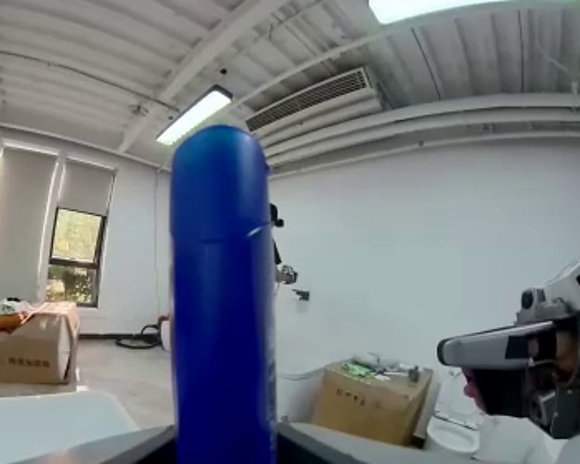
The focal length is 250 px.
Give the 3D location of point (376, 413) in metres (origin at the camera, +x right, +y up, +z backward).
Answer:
(0.541, -0.966, -1.168)

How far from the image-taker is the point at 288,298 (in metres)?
2.834

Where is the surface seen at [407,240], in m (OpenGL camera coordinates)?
(1.058, -0.040, -2.273)

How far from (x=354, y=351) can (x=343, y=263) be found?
87.5 cm

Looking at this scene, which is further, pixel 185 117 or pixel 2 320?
pixel 185 117

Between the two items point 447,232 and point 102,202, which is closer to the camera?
point 447,232

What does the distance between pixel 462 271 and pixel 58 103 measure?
4.350m

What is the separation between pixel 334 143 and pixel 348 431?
242.5 cm

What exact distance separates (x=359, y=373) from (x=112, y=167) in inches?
159.53

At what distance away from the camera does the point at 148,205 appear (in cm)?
362.7

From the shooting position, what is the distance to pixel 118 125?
2.787 meters

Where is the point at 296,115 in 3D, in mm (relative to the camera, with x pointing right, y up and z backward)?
(87, 1092, -2409)

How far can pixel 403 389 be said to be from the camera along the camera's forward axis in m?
1.232

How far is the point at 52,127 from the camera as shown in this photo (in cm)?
231.6

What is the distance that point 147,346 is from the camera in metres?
2.849

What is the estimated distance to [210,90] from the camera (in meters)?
1.992

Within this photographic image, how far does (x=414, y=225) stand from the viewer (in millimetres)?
2271

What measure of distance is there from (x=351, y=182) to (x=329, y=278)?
3.388 ft

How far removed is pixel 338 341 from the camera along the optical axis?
235.4 centimetres

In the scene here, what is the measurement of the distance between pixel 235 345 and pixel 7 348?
2.445 metres

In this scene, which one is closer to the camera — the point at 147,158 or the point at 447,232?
the point at 447,232
